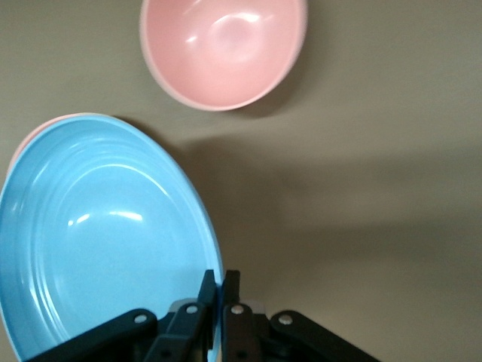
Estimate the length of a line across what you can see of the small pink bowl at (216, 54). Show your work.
Real size ≈ 13.2 cm
Edge pixels: (144, 55), (297, 55)
Size in the image = 297 - 144 = 153 px
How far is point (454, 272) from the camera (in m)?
0.279
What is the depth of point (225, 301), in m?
0.127
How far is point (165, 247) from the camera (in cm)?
18.7
